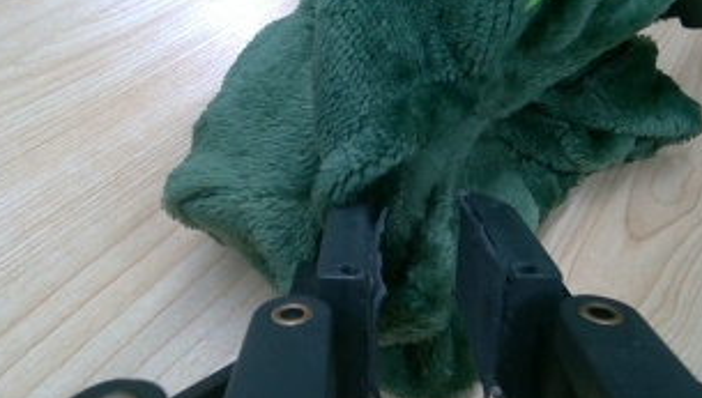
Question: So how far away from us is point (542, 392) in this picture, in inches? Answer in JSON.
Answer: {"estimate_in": 2.9}

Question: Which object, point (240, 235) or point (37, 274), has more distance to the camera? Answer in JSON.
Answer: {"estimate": "point (37, 274)"}

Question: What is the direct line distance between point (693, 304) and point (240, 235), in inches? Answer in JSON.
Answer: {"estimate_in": 5.5}

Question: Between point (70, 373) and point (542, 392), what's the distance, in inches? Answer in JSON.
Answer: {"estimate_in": 5.2}

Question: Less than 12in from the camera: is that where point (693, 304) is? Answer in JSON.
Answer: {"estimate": true}

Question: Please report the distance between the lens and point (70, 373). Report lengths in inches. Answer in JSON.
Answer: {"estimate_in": 5.7}

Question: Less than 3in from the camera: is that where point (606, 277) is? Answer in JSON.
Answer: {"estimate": false}

